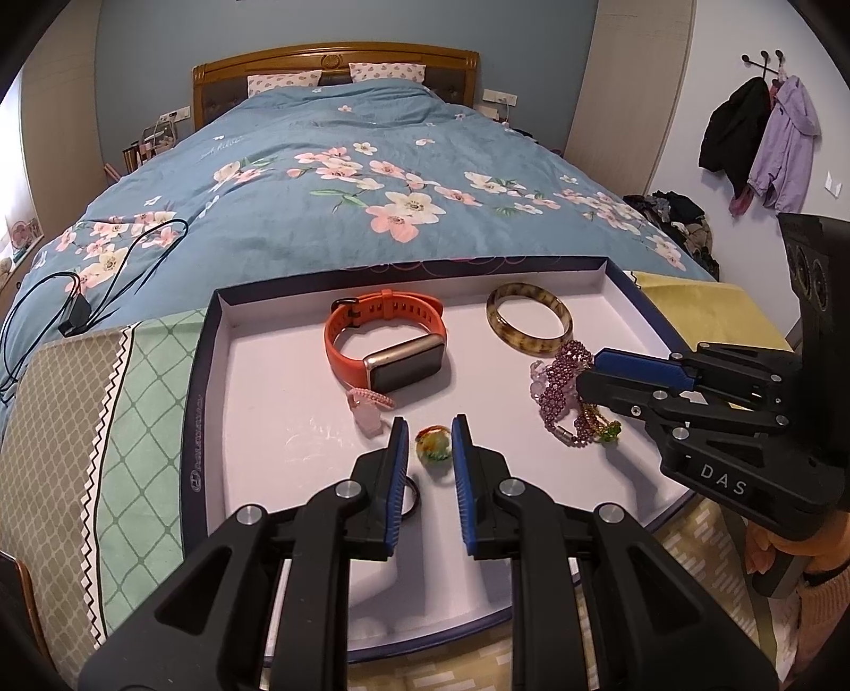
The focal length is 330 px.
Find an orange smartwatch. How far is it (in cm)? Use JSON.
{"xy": [399, 365], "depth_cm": 15.7}
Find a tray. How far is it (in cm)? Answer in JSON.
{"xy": [270, 432], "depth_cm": 14.4}
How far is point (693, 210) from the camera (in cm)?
114.6
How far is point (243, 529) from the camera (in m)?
0.06
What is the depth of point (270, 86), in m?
1.25
